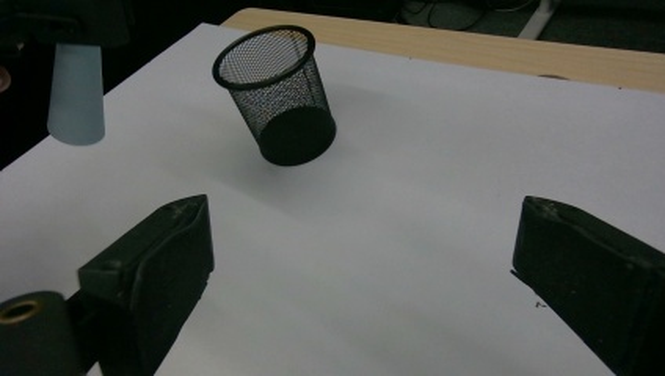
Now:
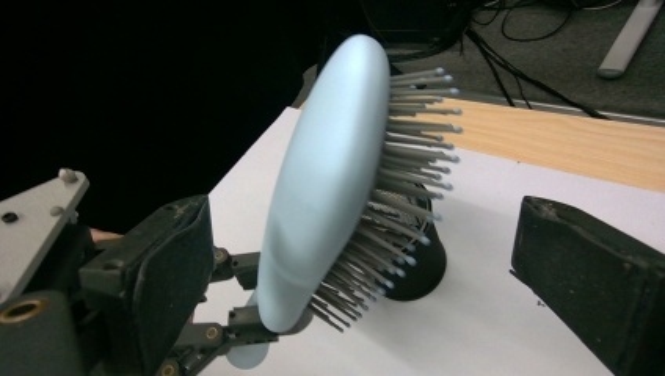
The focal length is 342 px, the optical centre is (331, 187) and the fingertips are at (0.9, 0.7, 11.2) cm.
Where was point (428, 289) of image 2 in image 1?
[313, 153]
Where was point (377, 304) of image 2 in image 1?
[257, 164]
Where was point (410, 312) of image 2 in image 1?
[292, 174]
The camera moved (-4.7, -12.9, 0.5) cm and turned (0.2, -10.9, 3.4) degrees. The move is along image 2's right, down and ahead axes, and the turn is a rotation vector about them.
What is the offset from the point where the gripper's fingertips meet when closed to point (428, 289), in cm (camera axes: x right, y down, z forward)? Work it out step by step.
Match in image 1: (313, 153)
Lens distortion: small
Without the rotation = (313, 153) rotated by (-0.2, 10.9, -3.4) degrees = (376, 153)
Parallax in y = 153 − 289 = -136 px
Pixels from centre = 153 − 187 = -34 px
Depth = (focal length × move down − pixels from centre × move ahead) ÷ parallax = (342 × (-12.9) − (-34) × 0.5) ÷ (-136) = (-4411.8 − (-17)) ÷ (-136) = -4394.8 ÷ (-136) = 32.3 cm
Right of the camera = (x − centre x) × depth ÷ focal length = (428 − 331) × 32.3 ÷ 342 = 9.2 cm
Down from the camera = (y − centre y) × depth ÷ focal length = (289 − 187) × 32.3 ÷ 342 = 9.6 cm
From the fingertips = (right, down, depth) − fingertips = (9.2, 9.6, 32.3) − (0.9, 0.7, 11.2) = (8.3, 8.9, 21.1) cm
If I closed now, would that point be between the fingertips? no
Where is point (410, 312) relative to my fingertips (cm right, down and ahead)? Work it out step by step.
Match in image 1: (292, 174)
Lens distortion: small
Without the rotation = (292, 174) rotated by (-0.2, 10.9, -3.4) degrees = (357, 176)
Parallax in y = 176 − 312 = -136 px
Pixels from centre = 176 − 187 = -11 px
Depth = (focal length × move down − pixels from centre × move ahead) ÷ parallax = (342 × (-12.9) − (-11) × 0.5) ÷ (-136) = (-4411.8 − (-5.5)) ÷ (-136) = -4406.3 ÷ (-136) = 32.4 cm
Right of the camera ≈ 7.5 cm
Down from the camera ≈ 12.0 cm
From the fingertips = (right, down, depth) − fingertips = (7.5, 12.0, 32.4) − (0.9, 0.7, 11.2) = (6.6, 11.3, 21.2) cm
If I closed now, would that point be between the fingertips? no
